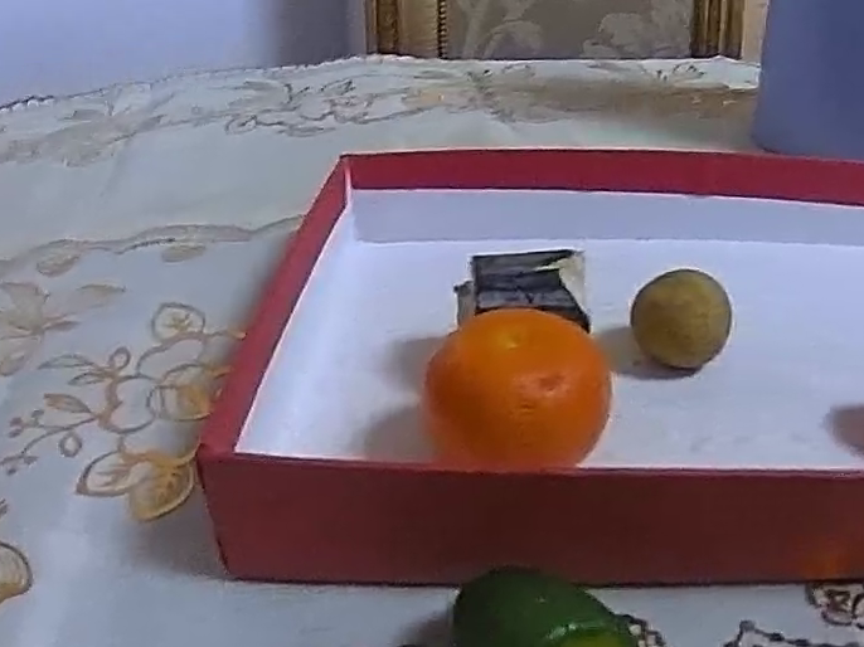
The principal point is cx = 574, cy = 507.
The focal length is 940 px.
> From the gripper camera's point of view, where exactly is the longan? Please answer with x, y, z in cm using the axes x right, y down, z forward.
(3.8, -3.3, 25.3)
